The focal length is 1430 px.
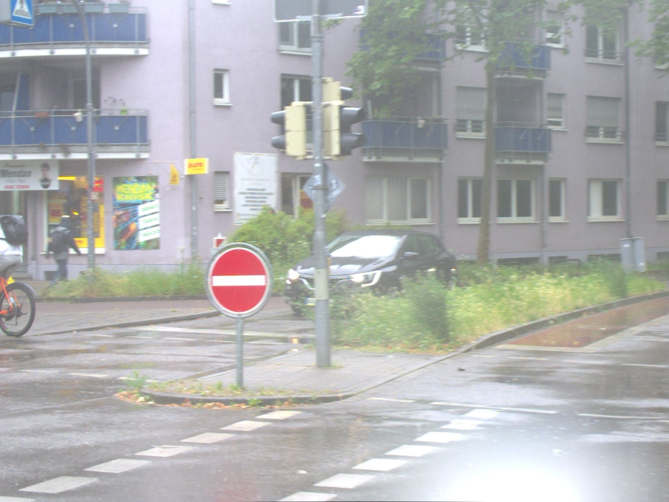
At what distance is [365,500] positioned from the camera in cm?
1276

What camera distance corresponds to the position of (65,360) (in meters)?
12.9

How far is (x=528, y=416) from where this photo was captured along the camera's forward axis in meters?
12.6

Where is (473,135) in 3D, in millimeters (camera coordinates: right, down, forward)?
(4380, -3606, 44902)

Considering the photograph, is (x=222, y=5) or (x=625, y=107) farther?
(x=625, y=107)

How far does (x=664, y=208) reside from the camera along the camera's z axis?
51.1 m

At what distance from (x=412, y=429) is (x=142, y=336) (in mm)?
2549

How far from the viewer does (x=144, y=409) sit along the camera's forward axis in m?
12.9

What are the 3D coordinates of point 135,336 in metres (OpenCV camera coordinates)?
(-1.79, 0.76, 12.87)

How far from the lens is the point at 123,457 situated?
12791mm

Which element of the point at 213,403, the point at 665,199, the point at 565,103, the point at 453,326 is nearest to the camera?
the point at 213,403

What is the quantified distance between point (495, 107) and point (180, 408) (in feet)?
112

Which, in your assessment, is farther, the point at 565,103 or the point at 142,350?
the point at 565,103

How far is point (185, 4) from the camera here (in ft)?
125

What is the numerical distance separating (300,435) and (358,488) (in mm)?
700

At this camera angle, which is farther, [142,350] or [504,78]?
[504,78]

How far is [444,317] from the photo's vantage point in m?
17.9

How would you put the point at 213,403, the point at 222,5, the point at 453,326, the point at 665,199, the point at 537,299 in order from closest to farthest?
the point at 213,403, the point at 453,326, the point at 537,299, the point at 222,5, the point at 665,199

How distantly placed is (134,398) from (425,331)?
606cm

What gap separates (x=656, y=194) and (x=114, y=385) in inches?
1592

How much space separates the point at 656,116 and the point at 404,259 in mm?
39637

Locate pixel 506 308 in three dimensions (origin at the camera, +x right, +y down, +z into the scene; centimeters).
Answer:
(242, 81, 2020)

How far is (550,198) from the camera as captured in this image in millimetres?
47316
